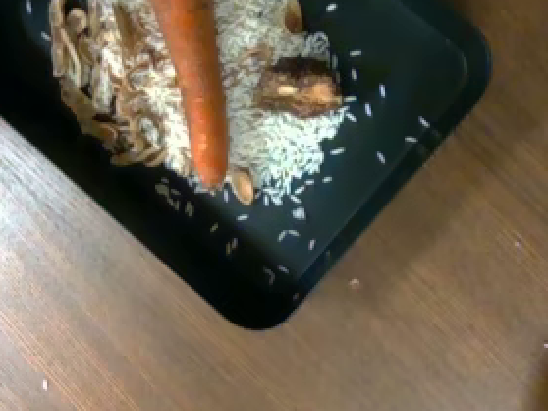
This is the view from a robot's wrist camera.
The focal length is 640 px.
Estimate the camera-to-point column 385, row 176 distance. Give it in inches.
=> I'd say 13.3 inches.
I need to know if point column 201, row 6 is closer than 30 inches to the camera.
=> Yes.
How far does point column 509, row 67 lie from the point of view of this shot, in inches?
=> I'd estimate 12.3 inches.
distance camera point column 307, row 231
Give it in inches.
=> I'd say 13.9 inches.
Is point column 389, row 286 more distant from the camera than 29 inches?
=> No.
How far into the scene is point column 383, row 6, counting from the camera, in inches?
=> It's about 12.7 inches away.
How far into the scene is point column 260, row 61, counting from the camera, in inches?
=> Approximately 13.2 inches.
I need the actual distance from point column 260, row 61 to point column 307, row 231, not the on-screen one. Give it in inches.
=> Roughly 3.7 inches.
